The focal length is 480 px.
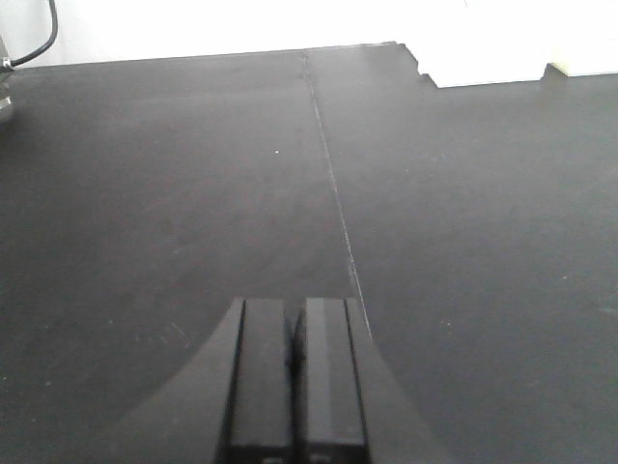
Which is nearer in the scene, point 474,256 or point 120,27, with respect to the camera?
point 474,256

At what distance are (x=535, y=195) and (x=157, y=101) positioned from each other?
1.480ft

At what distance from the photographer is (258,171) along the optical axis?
1.488 feet

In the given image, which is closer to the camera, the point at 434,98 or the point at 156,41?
the point at 434,98

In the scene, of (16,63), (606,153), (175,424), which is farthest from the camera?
(16,63)

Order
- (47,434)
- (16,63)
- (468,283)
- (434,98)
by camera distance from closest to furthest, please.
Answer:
1. (47,434)
2. (468,283)
3. (434,98)
4. (16,63)

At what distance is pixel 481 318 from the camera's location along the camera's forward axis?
11.36 inches

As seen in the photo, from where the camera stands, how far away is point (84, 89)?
653mm

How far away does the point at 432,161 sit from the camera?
446 mm

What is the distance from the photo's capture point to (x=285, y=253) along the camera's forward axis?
0.349 metres

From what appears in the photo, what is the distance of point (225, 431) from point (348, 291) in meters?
0.246

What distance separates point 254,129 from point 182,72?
0.759 feet

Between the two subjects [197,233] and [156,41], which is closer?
[197,233]

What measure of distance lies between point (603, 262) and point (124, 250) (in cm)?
34.1

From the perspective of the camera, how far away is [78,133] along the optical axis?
0.543 metres

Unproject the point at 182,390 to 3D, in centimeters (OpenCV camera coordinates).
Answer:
(-1.9, 2.9, 7.7)

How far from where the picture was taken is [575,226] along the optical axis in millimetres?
359

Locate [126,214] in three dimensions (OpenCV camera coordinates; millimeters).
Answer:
(-146, 3, 407)

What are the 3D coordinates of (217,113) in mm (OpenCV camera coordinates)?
(-96, -117, 574)

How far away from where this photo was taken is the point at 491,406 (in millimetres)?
241

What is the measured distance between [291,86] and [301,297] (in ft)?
1.292

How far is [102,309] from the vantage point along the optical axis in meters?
0.312
